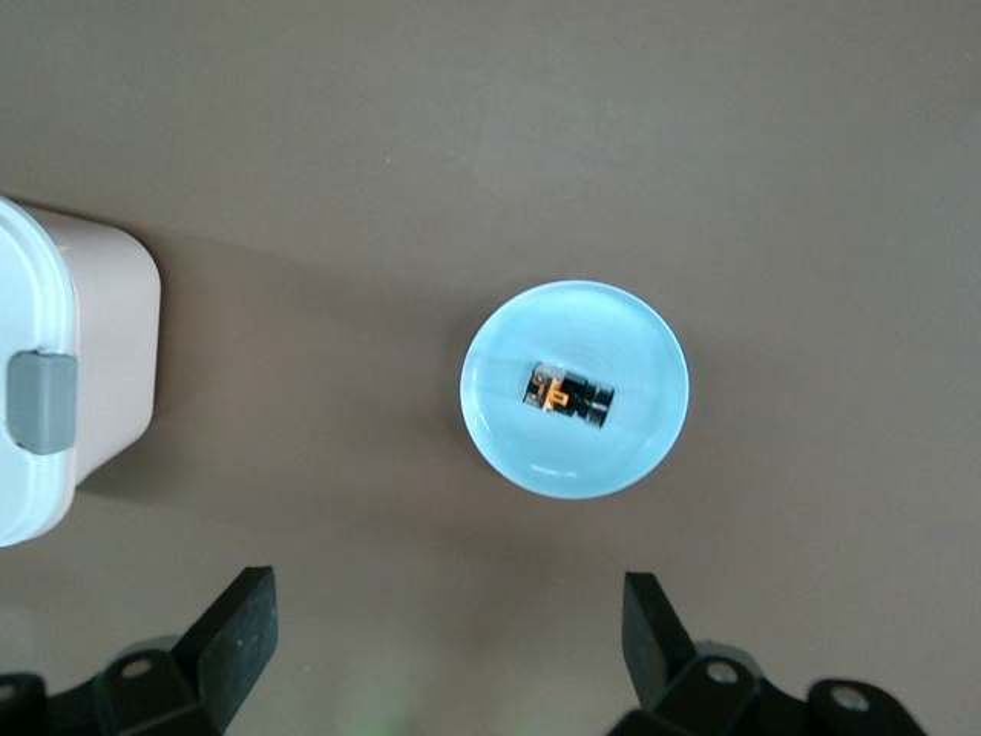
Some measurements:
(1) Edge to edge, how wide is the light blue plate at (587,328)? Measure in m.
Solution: The light blue plate at (587,328): about 0.183 meters.
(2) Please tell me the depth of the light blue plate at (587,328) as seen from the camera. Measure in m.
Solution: It's about 0.480 meters away.
